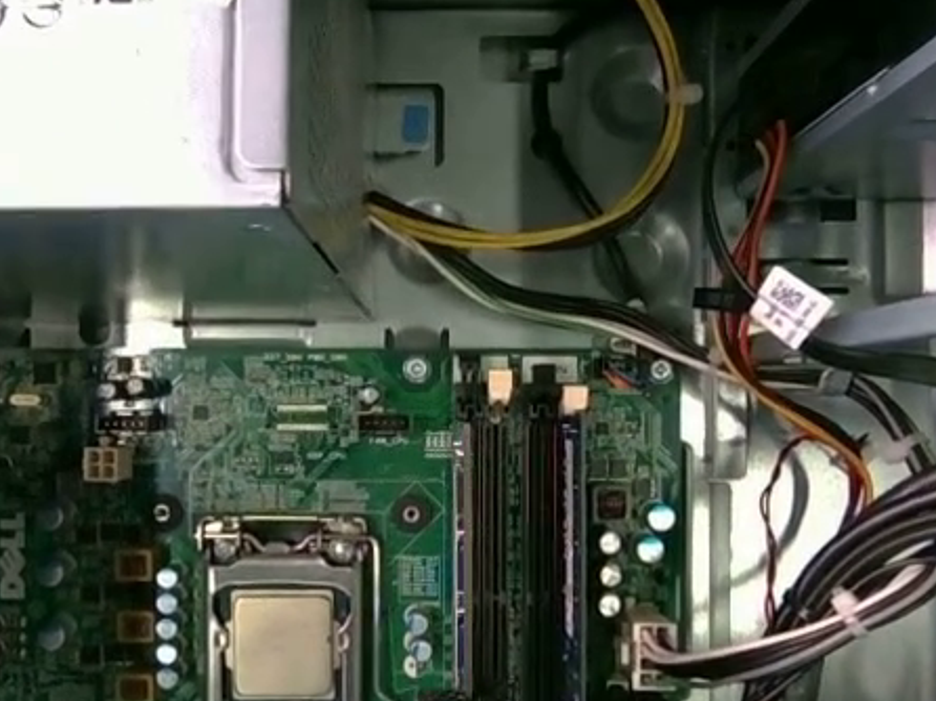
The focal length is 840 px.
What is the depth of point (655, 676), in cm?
22.3
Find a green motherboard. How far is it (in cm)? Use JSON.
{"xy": [192, 571], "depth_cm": 24.8}
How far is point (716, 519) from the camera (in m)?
0.257
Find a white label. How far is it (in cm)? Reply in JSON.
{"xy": [788, 309], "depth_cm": 17.0}
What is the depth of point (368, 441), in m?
0.250
